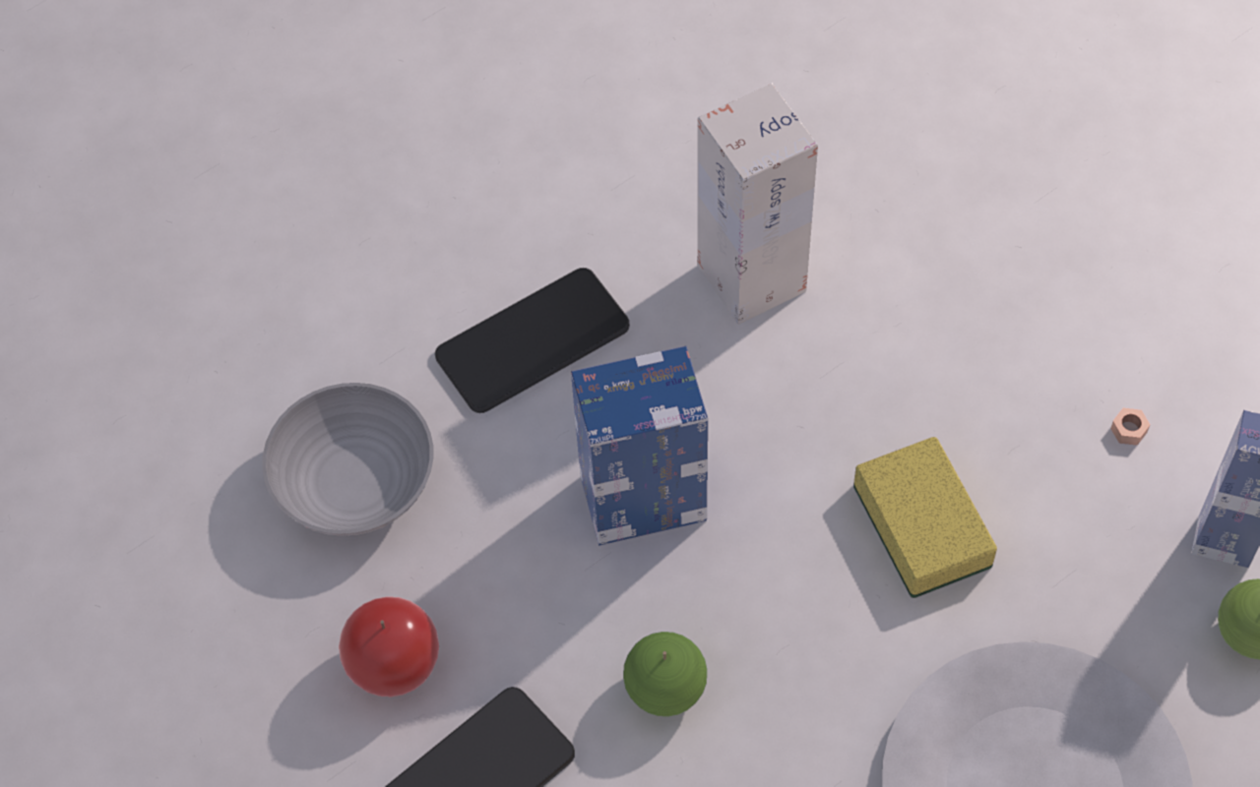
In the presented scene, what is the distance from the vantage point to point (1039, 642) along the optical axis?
5.674 ft

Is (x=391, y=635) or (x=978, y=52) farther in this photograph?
(x=978, y=52)

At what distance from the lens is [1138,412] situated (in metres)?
1.830

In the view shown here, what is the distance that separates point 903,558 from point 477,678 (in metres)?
0.340

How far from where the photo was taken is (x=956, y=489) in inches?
69.94

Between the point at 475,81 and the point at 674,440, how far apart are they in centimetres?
50.4

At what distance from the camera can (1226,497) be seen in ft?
5.552

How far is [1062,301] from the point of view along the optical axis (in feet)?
6.235

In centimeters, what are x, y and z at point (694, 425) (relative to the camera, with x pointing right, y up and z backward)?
(4.7, -2.3, -166.5)

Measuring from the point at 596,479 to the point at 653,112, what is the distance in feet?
1.453

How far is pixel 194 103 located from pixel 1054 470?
823 mm

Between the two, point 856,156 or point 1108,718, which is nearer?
point 1108,718

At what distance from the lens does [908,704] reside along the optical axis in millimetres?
1707

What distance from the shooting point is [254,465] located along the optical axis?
1.840m

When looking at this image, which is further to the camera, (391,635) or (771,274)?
(771,274)

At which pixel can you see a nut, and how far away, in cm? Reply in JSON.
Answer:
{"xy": [1132, 418], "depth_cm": 183.5}

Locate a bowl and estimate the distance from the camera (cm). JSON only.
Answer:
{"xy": [347, 458], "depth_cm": 183.6}

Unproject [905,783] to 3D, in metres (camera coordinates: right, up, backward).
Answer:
(0.203, -0.288, -1.678)

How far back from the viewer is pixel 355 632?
169.3 centimetres
